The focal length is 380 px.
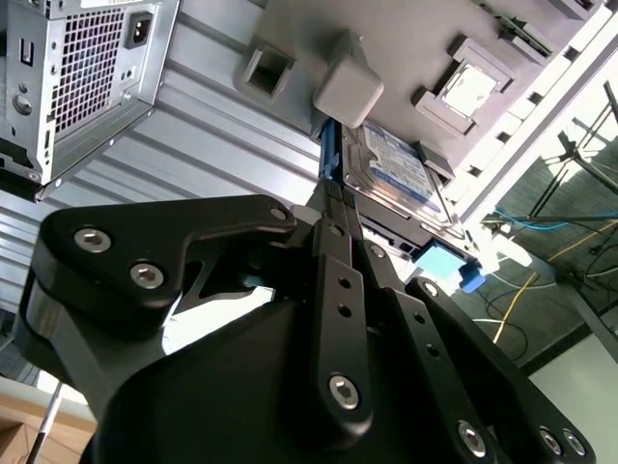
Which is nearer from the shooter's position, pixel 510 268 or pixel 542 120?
pixel 542 120

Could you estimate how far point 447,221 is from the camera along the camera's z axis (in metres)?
0.253

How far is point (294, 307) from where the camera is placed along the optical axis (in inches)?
3.54

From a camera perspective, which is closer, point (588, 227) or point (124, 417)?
point (124, 417)

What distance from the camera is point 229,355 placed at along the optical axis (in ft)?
0.227

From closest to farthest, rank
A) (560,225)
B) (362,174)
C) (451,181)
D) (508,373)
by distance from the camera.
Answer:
(508,373), (362,174), (451,181), (560,225)

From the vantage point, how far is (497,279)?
150.1 centimetres

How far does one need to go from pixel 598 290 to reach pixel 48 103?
6.014 feet

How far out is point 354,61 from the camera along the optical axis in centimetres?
19.3

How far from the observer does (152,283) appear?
0.234ft

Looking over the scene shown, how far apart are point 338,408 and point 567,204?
1532 mm

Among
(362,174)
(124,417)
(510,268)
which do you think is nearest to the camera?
(124,417)

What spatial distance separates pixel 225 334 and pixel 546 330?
76.06 inches

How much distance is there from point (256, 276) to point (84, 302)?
5.2cm

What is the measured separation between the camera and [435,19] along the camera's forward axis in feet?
0.981

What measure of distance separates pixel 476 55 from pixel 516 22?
0.108ft

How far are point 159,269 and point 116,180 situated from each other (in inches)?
14.69

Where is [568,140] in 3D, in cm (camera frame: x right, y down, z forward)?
(81.9, -28.1, 118.8)

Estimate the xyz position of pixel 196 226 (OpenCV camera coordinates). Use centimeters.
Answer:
(-2.7, -0.1, 9.2)

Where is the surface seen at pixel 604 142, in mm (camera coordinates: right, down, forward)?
(931, -274, 1184)

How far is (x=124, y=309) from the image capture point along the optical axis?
68 mm

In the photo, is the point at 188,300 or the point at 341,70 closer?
the point at 188,300

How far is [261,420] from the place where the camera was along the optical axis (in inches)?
2.39
